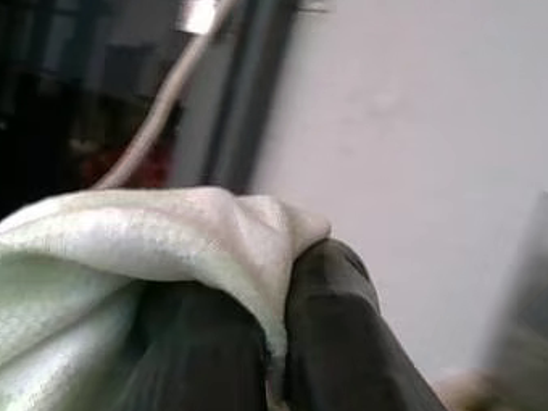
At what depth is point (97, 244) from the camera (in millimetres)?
75

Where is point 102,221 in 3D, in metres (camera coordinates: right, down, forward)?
(-0.021, 0.002, 0.076)

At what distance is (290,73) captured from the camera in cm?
73.1

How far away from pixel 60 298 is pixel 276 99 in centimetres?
67.1

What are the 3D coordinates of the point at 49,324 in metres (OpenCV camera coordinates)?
(-0.028, 0.015, 0.077)

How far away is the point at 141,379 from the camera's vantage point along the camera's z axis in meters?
0.061

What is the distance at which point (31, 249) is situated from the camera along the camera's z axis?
0.078 meters

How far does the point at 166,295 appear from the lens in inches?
3.02

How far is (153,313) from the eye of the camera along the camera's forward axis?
7.7 centimetres

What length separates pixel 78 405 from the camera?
2.99 inches

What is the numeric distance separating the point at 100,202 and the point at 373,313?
0.039 m

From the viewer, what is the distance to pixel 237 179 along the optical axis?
2.446 ft

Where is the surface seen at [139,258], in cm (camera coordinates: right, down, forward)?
(-1.6, 0.6, 7.4)

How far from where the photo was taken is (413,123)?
0.652 metres
